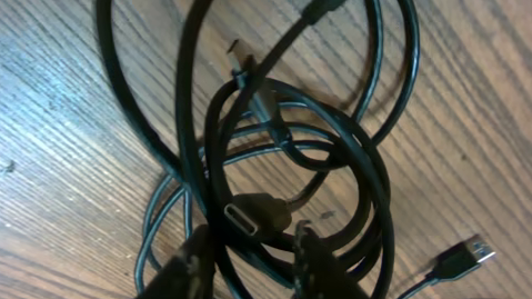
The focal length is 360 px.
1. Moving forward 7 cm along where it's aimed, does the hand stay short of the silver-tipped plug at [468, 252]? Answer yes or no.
yes
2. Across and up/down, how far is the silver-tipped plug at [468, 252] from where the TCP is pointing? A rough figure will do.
In the wrist camera view, aligning the jaws with the silver-tipped plug at [468, 252] takes a move of 15 cm to the right and 12 cm down.
